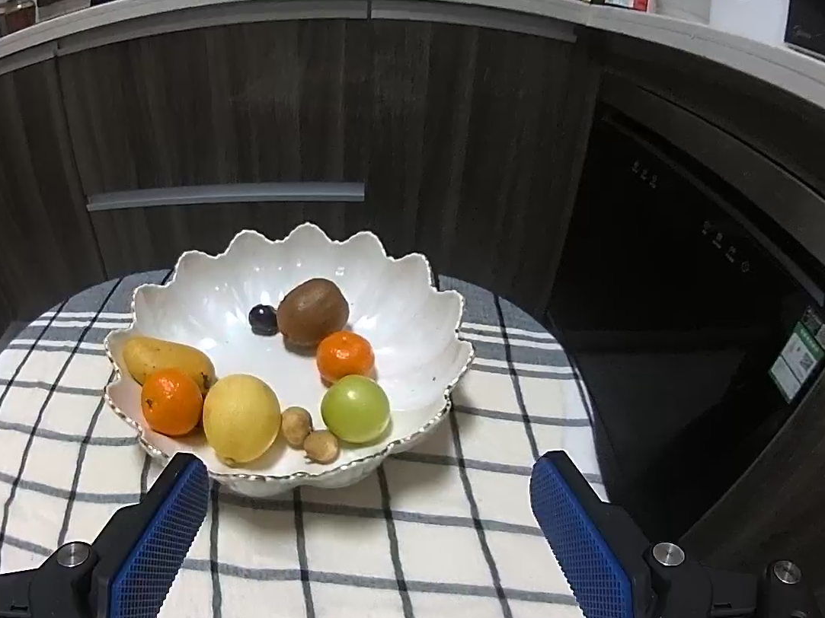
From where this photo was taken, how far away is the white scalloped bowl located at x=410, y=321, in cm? 41.5cm.
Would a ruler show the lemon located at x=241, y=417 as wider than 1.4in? Yes.
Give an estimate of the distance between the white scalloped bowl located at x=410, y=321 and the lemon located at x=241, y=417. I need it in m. 0.178m.
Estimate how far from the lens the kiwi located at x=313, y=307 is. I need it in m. 0.394m.
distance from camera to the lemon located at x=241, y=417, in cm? 30.4cm.
